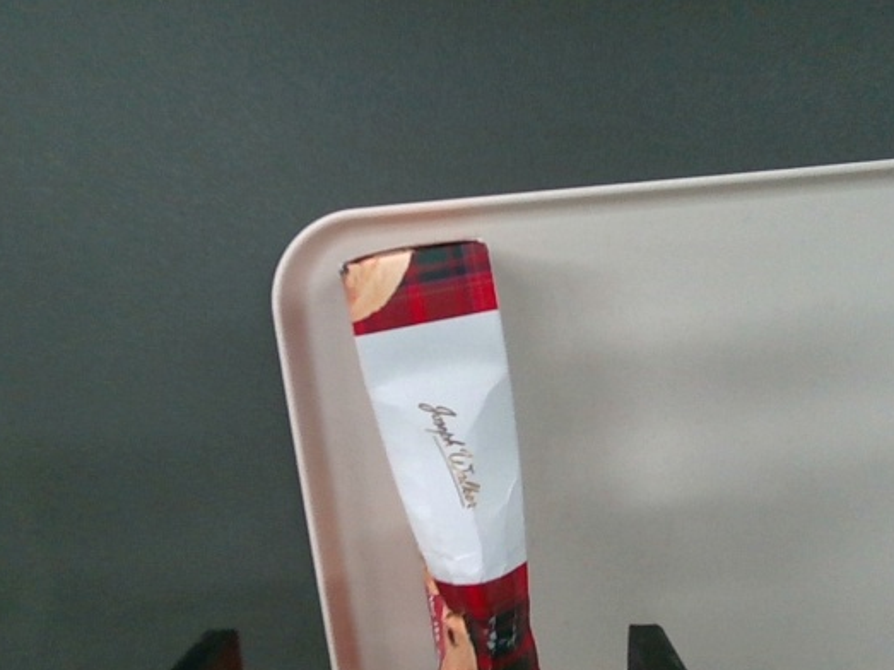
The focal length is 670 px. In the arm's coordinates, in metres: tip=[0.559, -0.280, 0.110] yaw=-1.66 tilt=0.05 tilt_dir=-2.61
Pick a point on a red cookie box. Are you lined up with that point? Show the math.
Red cookie box: pixel (460, 564)
Spot straight below the gripper: (432, 580)
Offset right in the image ≈ 0.008 m
Offset up in the image ≈ 0.006 m
Image right, in the arm's axes = (cos(yaw), sin(yaw)) = (cos(-1.66), sin(-1.66)) = (-0.089, -0.996)
Image up, in the arm's axes = (-sin(yaw), cos(yaw)) = (0.996, -0.089)
Move = offset right × image right + offset up × image up = 0.008 × (-0.089, -0.996) + 0.006 × (0.996, -0.089) = (0.005, -0.009) m
Goal = tip + move = (0.559, -0.280) + (0.005, -0.009) = (0.564, -0.289) m
Distance to move = √(0.005² + (-0.009)²) = 0.010 m
Lined up (within 0.02 m)? 0.010 < 0.02, so yes
